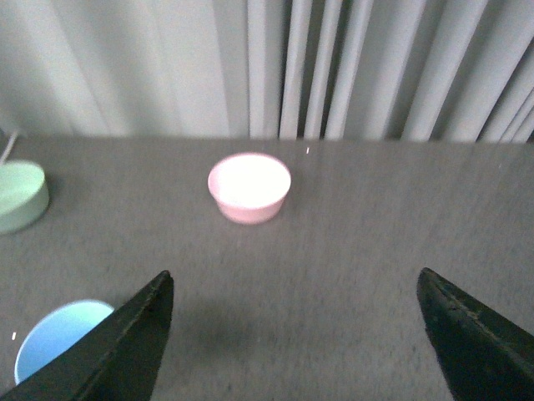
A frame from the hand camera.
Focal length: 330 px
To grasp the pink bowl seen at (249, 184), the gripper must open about 0.115 m.
